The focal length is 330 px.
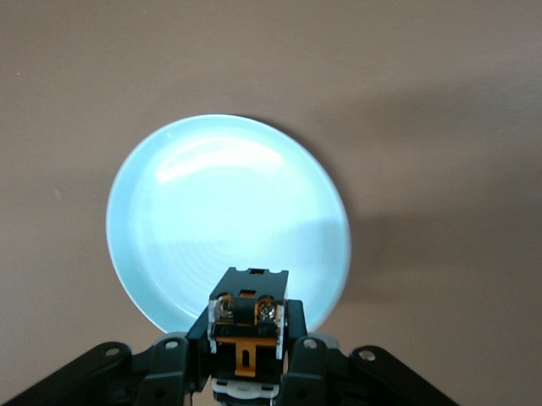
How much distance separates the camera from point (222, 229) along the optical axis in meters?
0.253

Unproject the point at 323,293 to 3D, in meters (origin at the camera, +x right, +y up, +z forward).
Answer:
(0.036, -0.064, 0.240)

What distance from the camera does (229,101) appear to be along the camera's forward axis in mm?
239

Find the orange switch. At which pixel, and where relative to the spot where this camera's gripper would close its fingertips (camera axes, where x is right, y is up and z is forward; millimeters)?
(247, 317), offset (1, 21, -41)

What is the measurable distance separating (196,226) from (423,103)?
7.26 inches

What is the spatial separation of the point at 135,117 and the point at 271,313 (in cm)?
20.1

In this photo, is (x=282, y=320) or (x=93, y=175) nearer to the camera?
(x=282, y=320)

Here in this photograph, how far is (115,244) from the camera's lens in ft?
0.853

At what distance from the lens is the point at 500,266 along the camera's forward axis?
0.228 m

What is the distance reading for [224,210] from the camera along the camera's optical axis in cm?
25.0

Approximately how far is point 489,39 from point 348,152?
0.108 metres

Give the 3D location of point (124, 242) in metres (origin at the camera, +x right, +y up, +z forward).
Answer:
(-0.121, -0.029, 0.263)

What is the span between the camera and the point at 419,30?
0.681 feet

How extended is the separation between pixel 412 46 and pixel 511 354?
0.756ft

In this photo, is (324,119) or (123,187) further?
(123,187)

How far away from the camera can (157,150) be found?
244 mm

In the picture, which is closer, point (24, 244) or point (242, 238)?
point (242, 238)

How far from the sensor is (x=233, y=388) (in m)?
0.125
